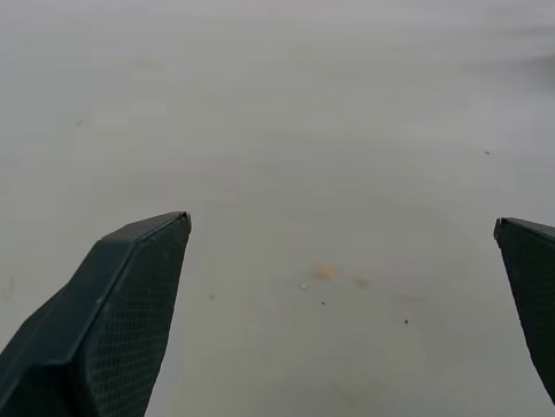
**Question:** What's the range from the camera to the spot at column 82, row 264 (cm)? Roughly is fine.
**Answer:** 7 centimetres

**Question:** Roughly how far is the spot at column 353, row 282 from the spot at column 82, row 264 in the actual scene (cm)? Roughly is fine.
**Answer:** 8 centimetres

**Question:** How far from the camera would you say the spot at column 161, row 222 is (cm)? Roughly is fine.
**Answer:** 9 centimetres

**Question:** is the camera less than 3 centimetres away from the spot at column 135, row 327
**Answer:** no

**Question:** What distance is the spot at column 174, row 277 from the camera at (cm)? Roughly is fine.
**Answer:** 9 centimetres

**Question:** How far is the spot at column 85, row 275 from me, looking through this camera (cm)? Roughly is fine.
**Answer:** 7 centimetres

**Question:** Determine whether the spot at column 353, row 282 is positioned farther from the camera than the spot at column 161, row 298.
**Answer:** yes

